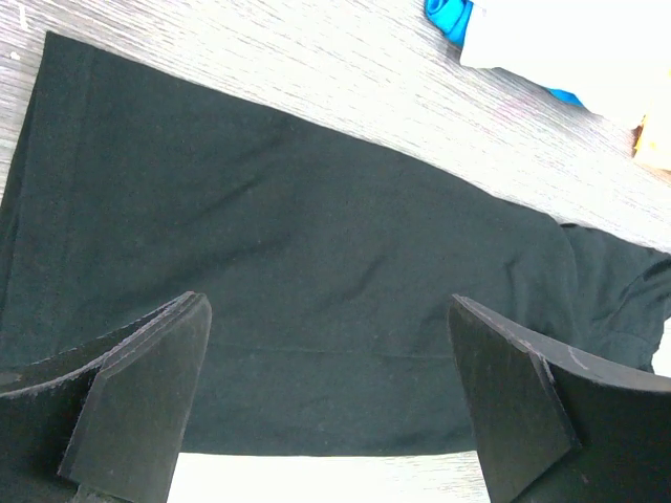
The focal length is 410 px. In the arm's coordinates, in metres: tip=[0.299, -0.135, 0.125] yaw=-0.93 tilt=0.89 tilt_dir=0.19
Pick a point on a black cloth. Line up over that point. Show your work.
Black cloth: pixel (157, 186)
Going straight down, the gripper lands at: (243, 268)
Offset right in the image ≈ -0.045 m
Offset up in the image ≈ 0.046 m
Image right, in the arm's axes = (cos(yaw), sin(yaw)) = (cos(-0.93), sin(-0.93)) = (0.598, -0.802)
Image up, in the arm's axes = (-sin(yaw), cos(yaw)) = (0.802, 0.598)
Move = offset right × image right + offset up × image up = -0.045 × (0.598, -0.802) + 0.046 × (0.802, 0.598) = (0.010, 0.064) m
Goal = tip + move = (0.299, -0.135) + (0.010, 0.064) = (0.309, -0.071) m
Distance to move = √(0.010² + 0.064²) = 0.065 m
Lined up already (within 0.02 m)? 0.065 ≥ 0.02, so no
